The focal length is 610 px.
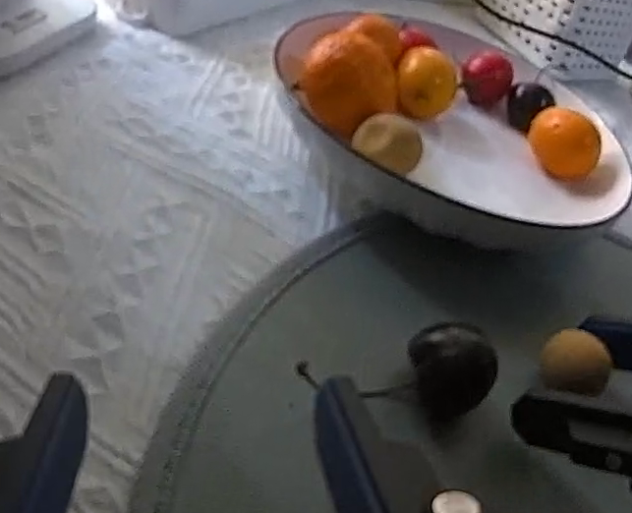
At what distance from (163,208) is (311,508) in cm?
11.8

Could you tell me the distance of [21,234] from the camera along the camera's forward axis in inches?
7.19

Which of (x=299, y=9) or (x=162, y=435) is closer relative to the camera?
(x=162, y=435)

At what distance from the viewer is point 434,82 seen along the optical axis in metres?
0.270

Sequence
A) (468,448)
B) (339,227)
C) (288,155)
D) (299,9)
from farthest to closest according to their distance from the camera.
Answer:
(299,9) → (288,155) → (339,227) → (468,448)

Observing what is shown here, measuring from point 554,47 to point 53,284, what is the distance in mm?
359

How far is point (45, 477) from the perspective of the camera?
8.1cm

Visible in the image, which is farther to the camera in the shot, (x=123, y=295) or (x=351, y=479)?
(x=123, y=295)

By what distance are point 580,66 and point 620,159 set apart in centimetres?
16.0

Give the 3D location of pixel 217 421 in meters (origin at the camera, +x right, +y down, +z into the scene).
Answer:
(-0.026, 0.045, 0.157)

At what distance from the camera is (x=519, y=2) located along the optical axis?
0.391m

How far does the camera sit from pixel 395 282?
21.2 centimetres

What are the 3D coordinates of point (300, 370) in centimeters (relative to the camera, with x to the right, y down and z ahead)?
(-0.4, 3.3, 17.7)

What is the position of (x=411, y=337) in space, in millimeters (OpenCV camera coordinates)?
(32, 27, 197)

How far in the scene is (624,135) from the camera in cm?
36.1

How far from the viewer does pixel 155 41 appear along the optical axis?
0.296 meters

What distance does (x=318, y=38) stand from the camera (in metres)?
0.285

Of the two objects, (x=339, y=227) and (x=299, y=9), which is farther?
(x=299, y=9)

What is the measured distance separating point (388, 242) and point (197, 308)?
8.0 centimetres

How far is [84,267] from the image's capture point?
182mm

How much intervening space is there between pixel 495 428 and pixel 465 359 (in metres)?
0.031

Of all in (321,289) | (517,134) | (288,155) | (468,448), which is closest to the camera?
(468,448)

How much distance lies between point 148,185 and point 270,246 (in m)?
0.052
